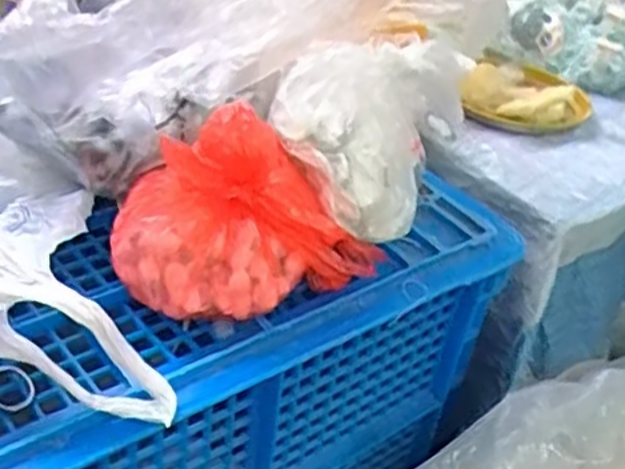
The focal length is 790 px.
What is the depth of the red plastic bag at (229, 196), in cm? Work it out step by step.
Edges: (222, 105), (372, 274)
Actual span ≈ 14.5 cm
Span in pixels = √((372 - 222)² + (274 - 105)²) = 226 px
Depth = focal length · actual span / span in pixels = 790 · 14.5 / 226 = 50.7 cm
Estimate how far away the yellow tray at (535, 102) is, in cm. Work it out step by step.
Edges: (462, 93), (592, 109)
Actual span ≈ 12.4 cm
Span in pixels = √((592 - 462)² + (109 - 93)²) = 131 px
Depth = focal length · actual span / span in pixels = 790 · 12.4 / 131 = 74.8 cm
